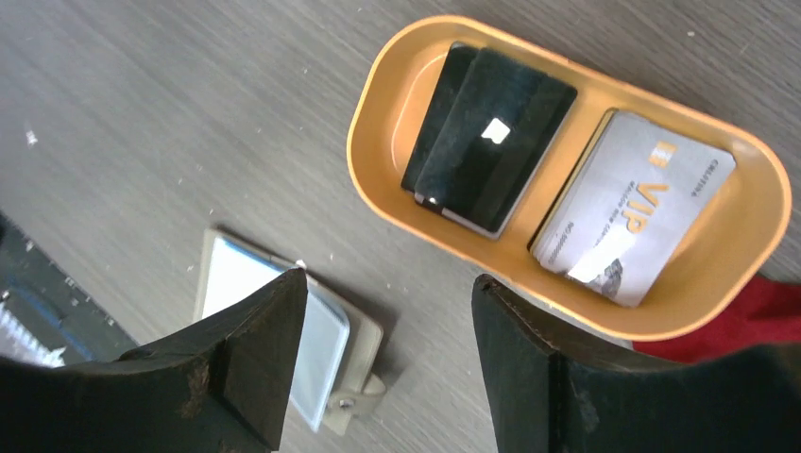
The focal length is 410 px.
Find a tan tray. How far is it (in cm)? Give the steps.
Position in the image: (726, 245)
Edges: (358, 102), (759, 266)
Size in the image = √((759 - 358)² + (266 - 102)²) = 433 px
Real size ≈ 18.8 cm
Depth = focal length × real size / size in the image = 410 × 18.8 / 433 = 17.8 cm
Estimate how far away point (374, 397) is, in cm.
28.2
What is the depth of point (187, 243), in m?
0.325
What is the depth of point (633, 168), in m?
0.197
